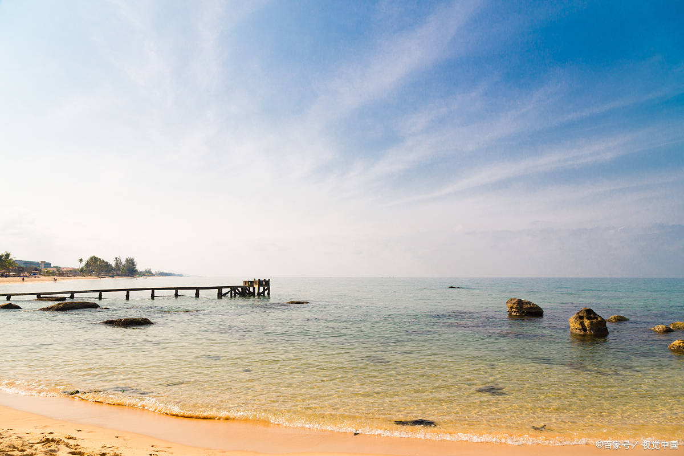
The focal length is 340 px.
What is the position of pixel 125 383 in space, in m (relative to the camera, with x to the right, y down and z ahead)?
(-7.44, 5.34, 11.66)

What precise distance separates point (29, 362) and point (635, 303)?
236 feet

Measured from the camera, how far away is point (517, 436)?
809 cm

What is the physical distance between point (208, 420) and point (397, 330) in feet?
61.6

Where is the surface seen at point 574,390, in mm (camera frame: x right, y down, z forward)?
(7966, 5568, 11633)

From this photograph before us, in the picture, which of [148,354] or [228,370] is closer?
[228,370]

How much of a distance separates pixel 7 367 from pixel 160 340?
694 centimetres

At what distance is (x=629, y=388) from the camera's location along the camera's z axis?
12141 millimetres

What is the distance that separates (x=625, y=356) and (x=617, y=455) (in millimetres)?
13975

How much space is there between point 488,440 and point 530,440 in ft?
3.27

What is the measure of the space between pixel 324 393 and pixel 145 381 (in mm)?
6392

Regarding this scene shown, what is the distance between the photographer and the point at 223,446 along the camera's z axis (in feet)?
24.5

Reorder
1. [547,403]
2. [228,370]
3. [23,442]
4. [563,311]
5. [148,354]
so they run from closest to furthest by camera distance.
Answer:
[23,442]
[547,403]
[228,370]
[148,354]
[563,311]

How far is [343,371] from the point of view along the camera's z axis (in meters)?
13.7

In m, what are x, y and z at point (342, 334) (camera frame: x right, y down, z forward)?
(0.02, 7.32, 23.28)

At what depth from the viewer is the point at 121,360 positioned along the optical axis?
48.9 feet

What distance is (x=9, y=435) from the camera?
691cm

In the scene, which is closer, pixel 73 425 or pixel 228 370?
pixel 73 425

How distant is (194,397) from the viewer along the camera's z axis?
34.4 ft

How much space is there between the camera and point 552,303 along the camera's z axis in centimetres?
5422

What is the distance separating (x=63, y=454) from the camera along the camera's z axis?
243 inches

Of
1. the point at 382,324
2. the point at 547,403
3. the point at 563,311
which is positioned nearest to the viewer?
the point at 547,403

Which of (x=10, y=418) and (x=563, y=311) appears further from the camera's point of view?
(x=563, y=311)
